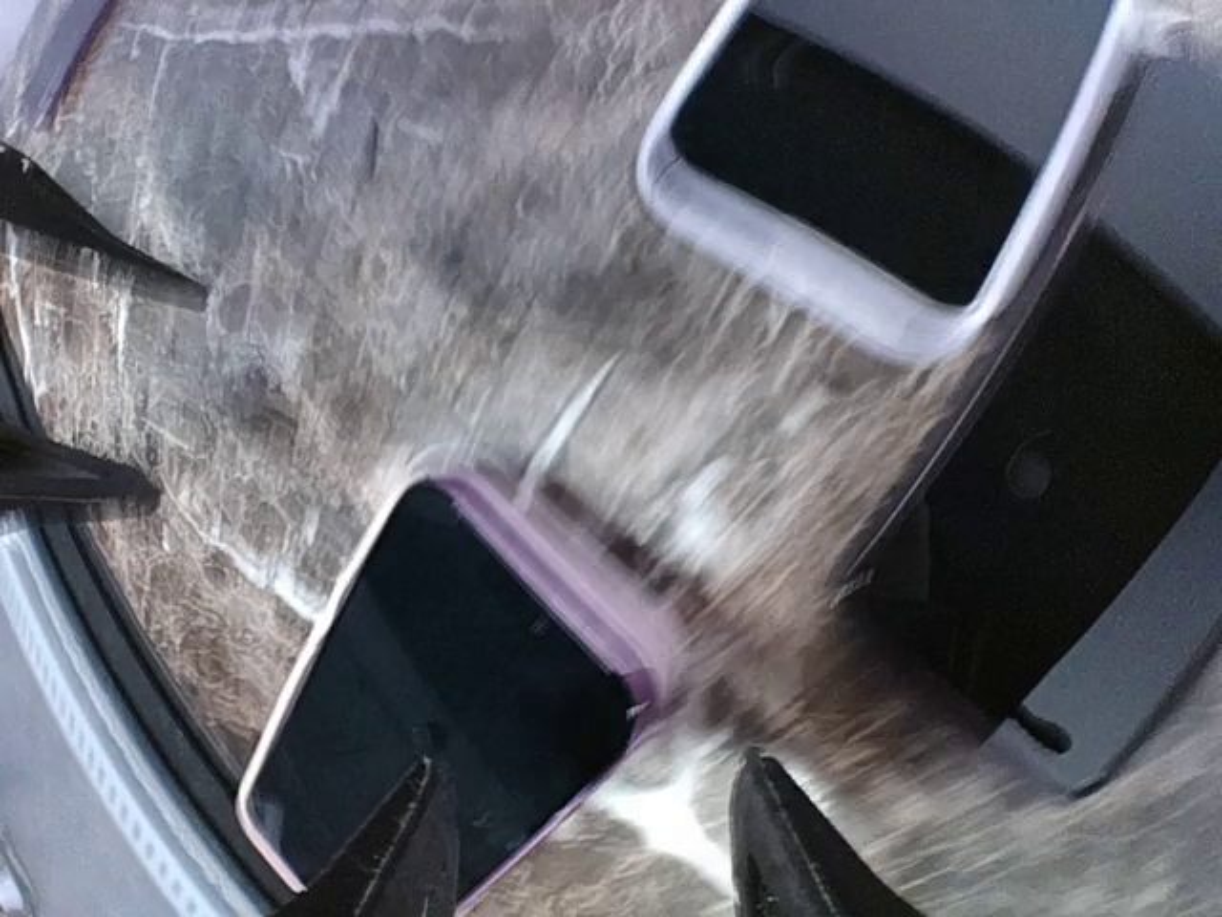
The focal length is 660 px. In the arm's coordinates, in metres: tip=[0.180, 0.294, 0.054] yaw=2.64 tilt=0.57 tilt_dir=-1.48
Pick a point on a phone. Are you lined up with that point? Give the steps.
Phone: pixel (482, 644)
Going straight down, the gripper lands at: (633, 744)
Offset right in the image: about -0.033 m
Offset up in the image: about 0.016 m
Image right, in the arm's axes = (cos(yaw), sin(yaw)) = (cos(2.64), sin(2.64)) = (-0.877, 0.481)
Image up, in the arm's axes = (-sin(yaw), cos(yaw)) = (-0.481, -0.877)
Move = offset right * image right + offset up * image up = -0.033 * (-0.877, 0.481) + 0.016 * (-0.481, -0.877) = (0.021, -0.030) m
New position = tip + move = (0.180, 0.294) + (0.021, -0.030) = (0.201, 0.264) m
Length of the move = sqrt(0.021^2 + (-0.030)^2) = 0.037 m
Lined up (within 0.02 m)? 0.037 >= 0.02, so no
